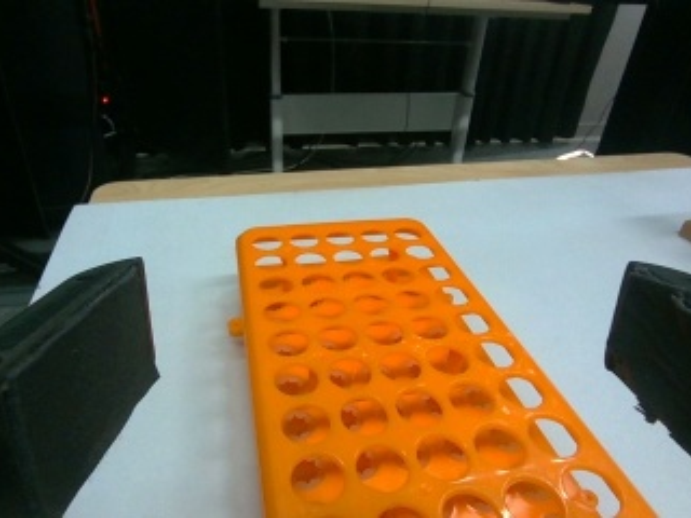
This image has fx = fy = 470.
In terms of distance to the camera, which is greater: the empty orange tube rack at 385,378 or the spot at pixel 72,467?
the empty orange tube rack at 385,378
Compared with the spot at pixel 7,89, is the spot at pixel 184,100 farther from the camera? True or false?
true
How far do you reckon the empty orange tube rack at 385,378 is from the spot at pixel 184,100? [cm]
171.6 cm
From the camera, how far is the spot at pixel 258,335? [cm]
21.2 cm
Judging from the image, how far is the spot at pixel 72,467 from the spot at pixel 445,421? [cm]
14.2 cm
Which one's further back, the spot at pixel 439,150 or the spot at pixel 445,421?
the spot at pixel 439,150
